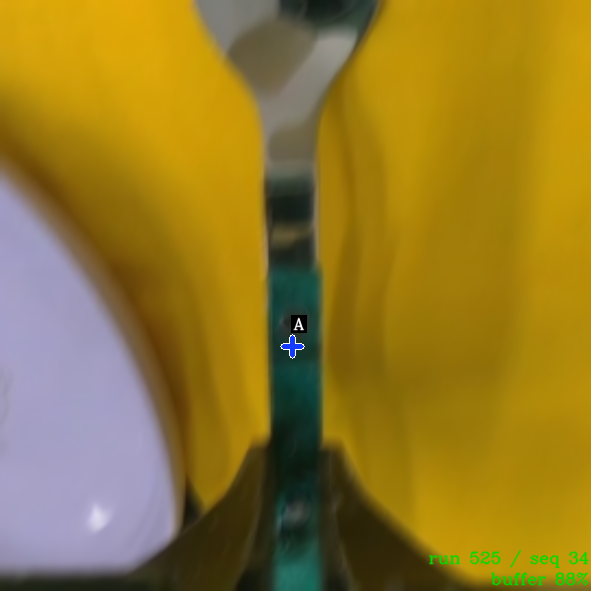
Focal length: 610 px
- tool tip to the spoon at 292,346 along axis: 1 centimetre
